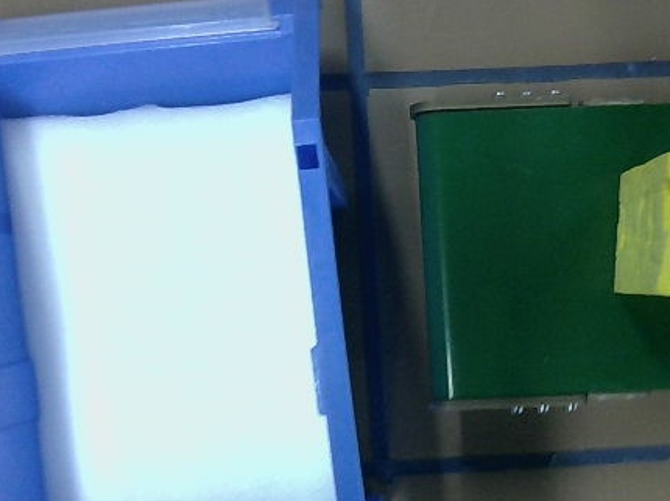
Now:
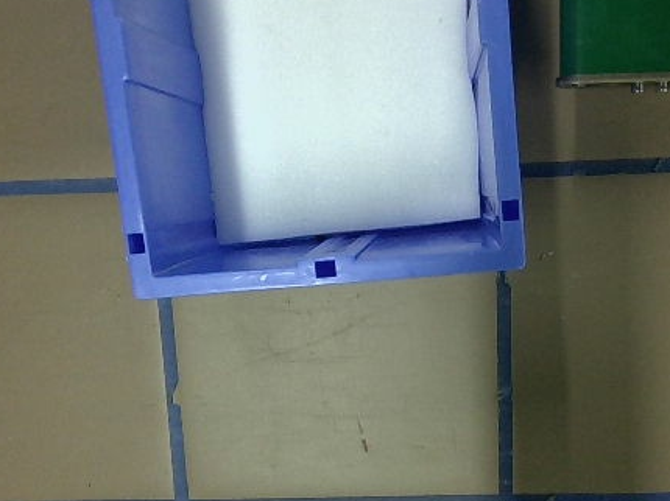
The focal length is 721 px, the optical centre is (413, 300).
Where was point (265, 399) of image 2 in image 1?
out of view
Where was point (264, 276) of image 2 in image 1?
out of view
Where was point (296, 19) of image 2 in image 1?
[145, 325]
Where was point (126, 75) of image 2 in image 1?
out of view
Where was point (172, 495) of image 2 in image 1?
out of view
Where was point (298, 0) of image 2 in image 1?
[147, 306]
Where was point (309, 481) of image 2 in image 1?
out of view
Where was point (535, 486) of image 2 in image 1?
out of view
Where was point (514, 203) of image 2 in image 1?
out of view
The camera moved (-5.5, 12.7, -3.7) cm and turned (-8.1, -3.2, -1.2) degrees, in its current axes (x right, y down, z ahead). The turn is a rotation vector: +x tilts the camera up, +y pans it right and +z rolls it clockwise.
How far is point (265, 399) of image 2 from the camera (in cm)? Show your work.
Match in image 1: out of view, so can't triangulate
Estimated depth ≈ 52.9 cm
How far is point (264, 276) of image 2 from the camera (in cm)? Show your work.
Match in image 1: out of view, so can't triangulate
Estimated depth ≈ 36.3 cm
